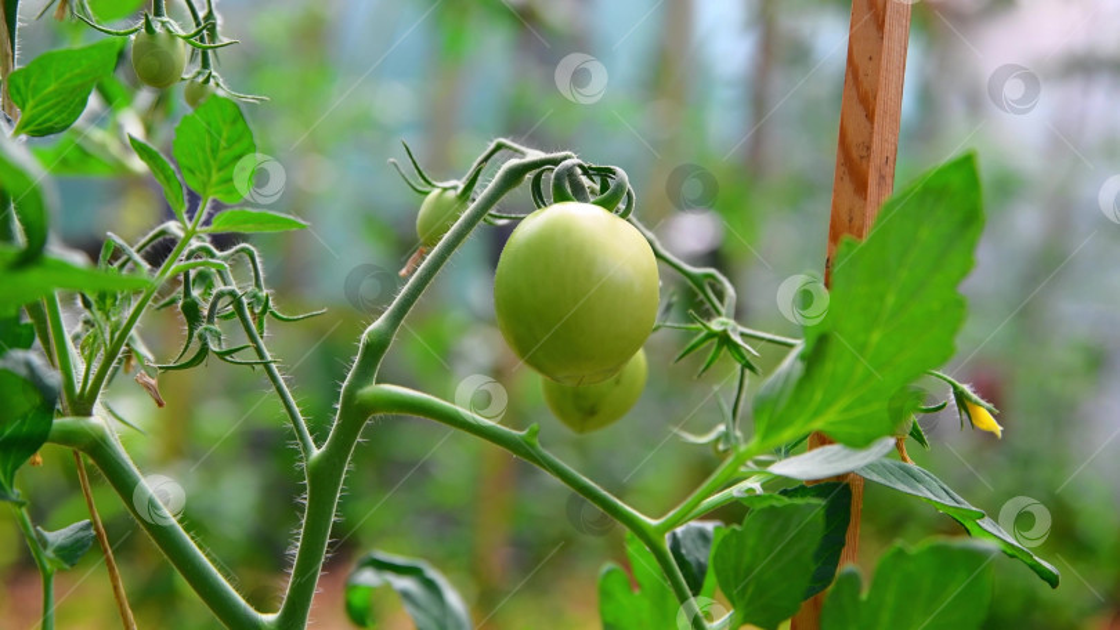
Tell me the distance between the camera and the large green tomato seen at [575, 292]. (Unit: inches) 11.2 inches
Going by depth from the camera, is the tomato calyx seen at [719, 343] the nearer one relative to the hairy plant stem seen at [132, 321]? no
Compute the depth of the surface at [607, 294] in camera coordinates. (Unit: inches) 11.2 inches
